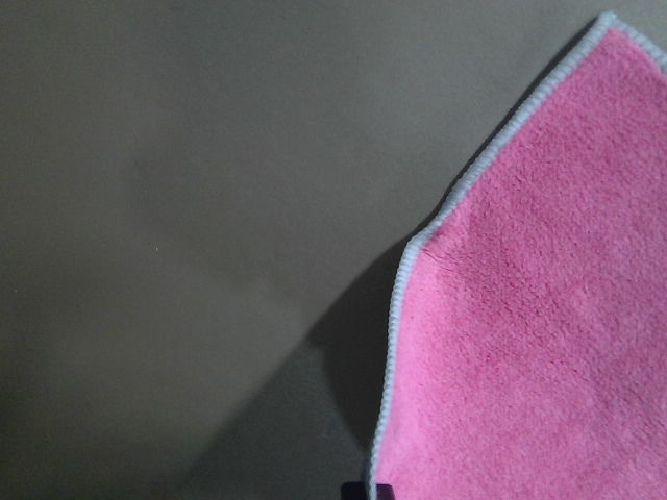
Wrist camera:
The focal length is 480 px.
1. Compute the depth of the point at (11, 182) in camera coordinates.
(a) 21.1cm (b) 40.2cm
a
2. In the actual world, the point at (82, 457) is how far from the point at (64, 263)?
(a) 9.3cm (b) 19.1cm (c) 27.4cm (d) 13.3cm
a
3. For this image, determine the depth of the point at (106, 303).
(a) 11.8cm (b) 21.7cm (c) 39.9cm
b
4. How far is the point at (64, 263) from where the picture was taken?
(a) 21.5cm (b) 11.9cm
a
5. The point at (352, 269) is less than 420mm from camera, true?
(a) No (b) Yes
b
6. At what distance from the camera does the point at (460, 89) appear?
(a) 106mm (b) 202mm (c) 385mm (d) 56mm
b
